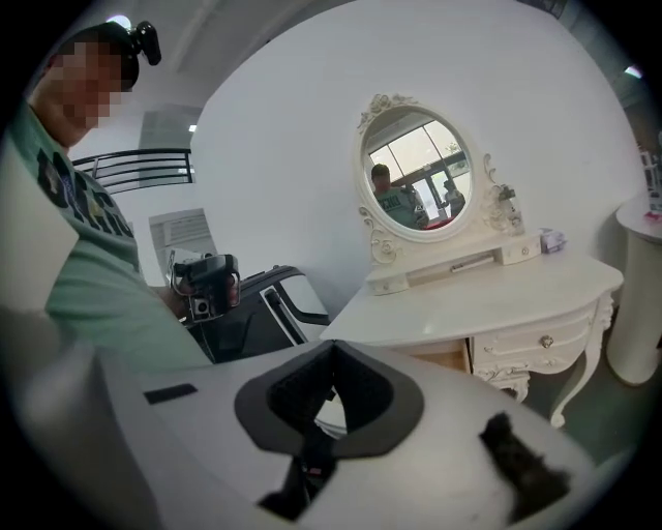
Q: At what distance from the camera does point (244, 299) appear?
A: 21.0 in.
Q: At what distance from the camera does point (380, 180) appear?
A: 26.4 in.
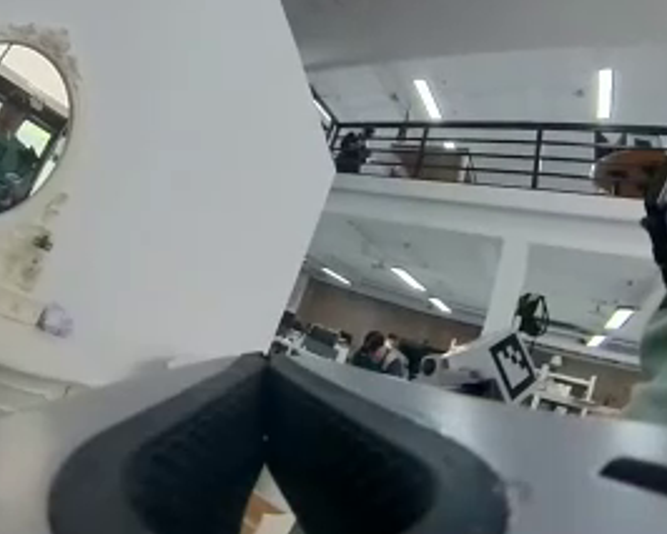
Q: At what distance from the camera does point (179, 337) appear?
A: 62.7 in.
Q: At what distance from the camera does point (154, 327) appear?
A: 57.7 in.
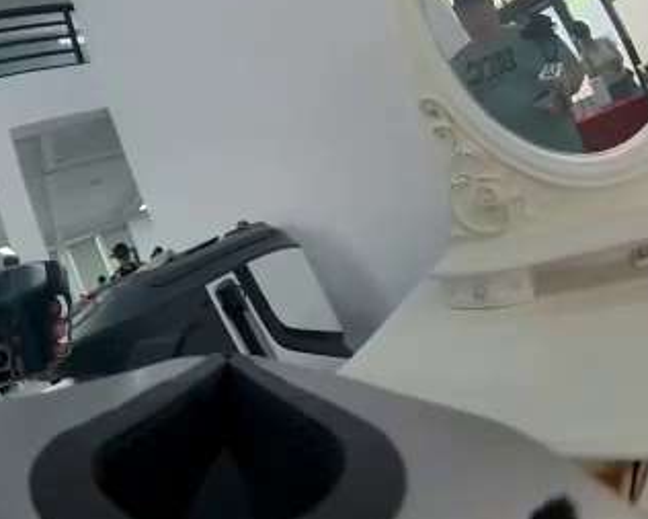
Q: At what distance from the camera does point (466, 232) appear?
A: 27.3 in.
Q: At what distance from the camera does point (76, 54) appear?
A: 65.3 in.
